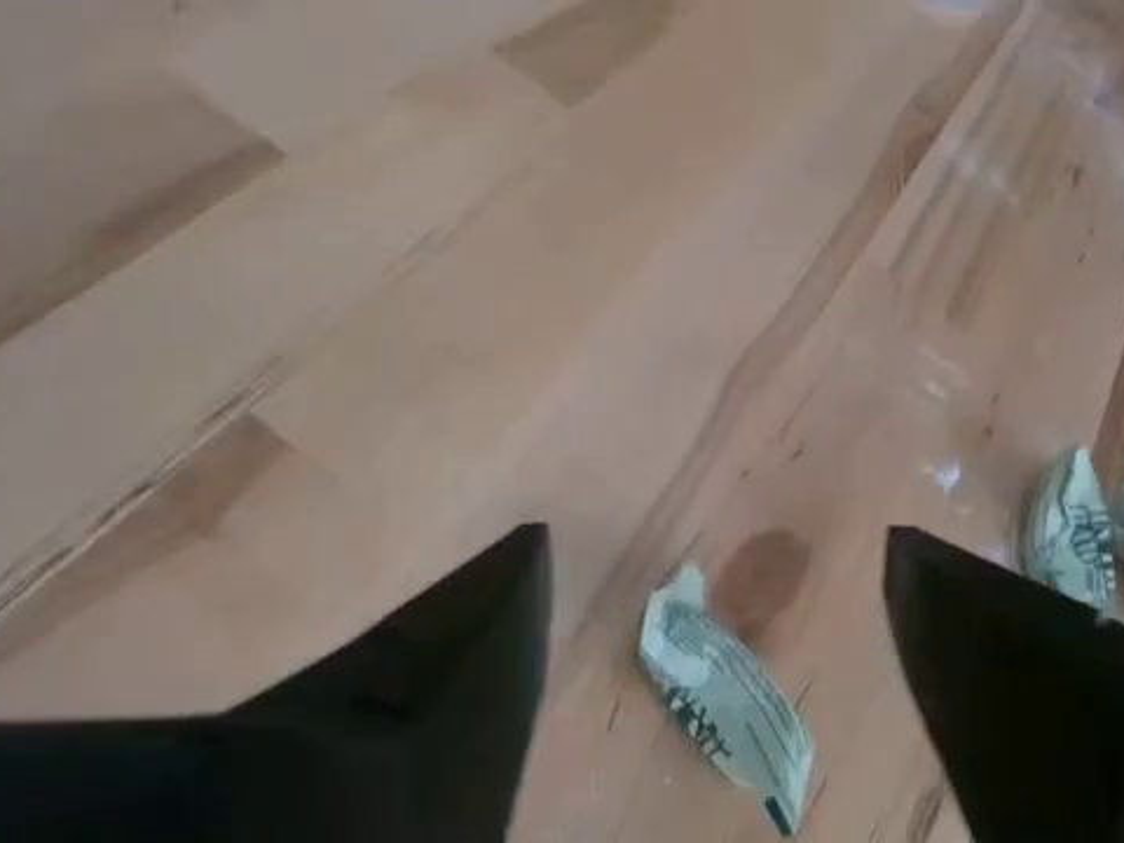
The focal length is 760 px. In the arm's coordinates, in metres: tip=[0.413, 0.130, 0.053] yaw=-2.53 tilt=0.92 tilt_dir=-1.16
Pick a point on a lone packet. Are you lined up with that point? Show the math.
Lone packet: at (720, 698)
Where the gripper would land, going straight down: (635, 649)
Offset right in the picture ≈ 0.015 m
Offset up in the picture ≈ -0.010 m
Picture right, in the arm's axes = (cos(yaw), sin(yaw)) = (cos(-2.53), sin(-2.53)) = (-0.819, -0.574)
Picture up, in the arm's axes = (-sin(yaw), cos(yaw)) = (0.574, -0.819)
Move = offset right * picture right + offset up * picture up = 0.015 * (-0.819, -0.574) + (-0.010) * (0.574, -0.819) = (-0.018, 0.000) m
New position = tip + move = (0.413, 0.130) + (-0.018, 0.000) = (0.395, 0.130) m
Length of the move = sqrt((-0.018)^2 + 0.000^2) = 0.018 m
Lined up (within 0.02 m)? 0.018 < 0.02, so yes
